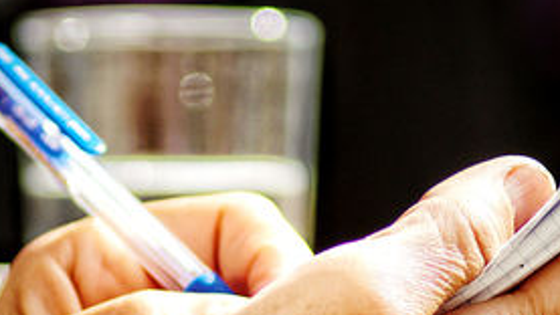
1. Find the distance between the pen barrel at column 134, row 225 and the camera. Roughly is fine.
It's about 43 centimetres away.
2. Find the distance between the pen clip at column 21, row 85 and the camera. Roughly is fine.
It's about 44 centimetres away.
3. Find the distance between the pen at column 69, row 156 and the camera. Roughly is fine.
It's about 44 centimetres away.
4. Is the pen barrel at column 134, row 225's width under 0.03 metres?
Yes.
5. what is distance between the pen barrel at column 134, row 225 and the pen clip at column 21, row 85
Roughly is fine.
Around 5 centimetres, point to point.
